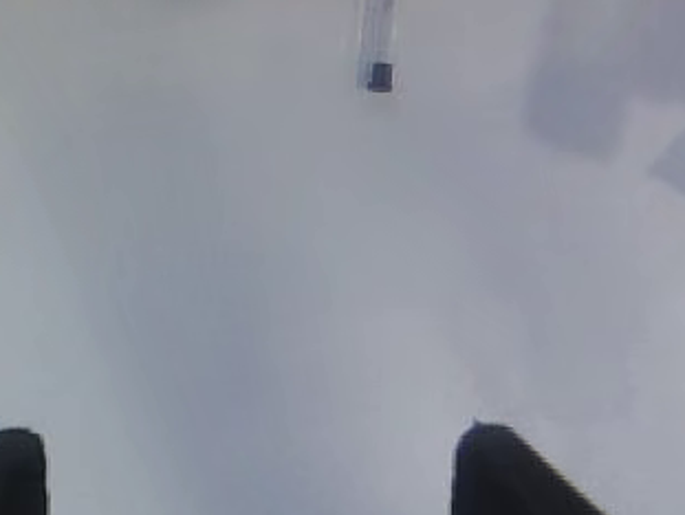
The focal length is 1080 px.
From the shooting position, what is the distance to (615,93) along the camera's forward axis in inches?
15.62

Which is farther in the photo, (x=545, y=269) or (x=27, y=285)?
(x=545, y=269)

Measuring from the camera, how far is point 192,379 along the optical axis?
0.348 meters

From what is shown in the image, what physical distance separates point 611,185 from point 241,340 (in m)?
0.144

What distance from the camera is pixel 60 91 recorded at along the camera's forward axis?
0.337m

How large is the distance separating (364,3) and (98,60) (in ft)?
0.306

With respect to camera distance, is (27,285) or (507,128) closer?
(27,285)

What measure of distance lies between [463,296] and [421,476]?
0.062 m

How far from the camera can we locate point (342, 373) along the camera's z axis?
363 millimetres

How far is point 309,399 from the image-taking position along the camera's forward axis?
0.360 metres

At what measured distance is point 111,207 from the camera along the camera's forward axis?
0.341 meters

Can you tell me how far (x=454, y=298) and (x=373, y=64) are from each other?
0.276ft

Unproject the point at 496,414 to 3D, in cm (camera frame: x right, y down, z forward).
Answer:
(5.2, 5.4, 38.0)

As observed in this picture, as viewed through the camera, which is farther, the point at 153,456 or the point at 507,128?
the point at 507,128

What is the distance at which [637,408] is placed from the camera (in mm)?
396

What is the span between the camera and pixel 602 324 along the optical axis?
1.288 feet

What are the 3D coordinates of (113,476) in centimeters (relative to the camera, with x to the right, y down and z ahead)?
(-7.2, 6.9, 33.9)

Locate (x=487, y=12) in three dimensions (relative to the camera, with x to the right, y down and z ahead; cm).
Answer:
(5.0, -8.6, 38.3)

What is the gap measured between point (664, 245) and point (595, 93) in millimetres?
59

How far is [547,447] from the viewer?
385 millimetres

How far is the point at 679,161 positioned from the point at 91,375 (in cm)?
22.1
